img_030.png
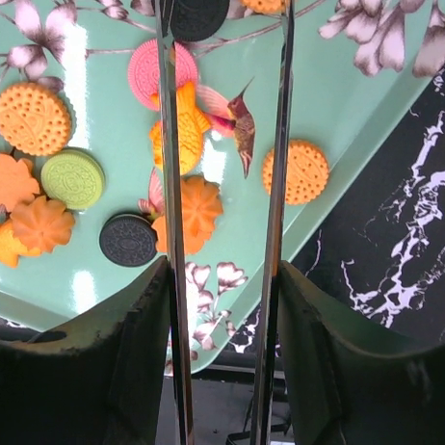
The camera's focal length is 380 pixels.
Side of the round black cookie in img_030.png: left.
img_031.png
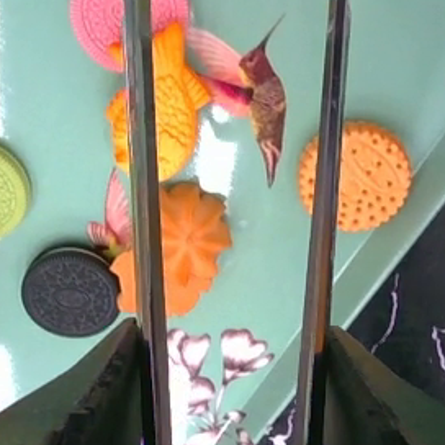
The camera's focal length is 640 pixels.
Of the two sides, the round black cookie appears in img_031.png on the left.
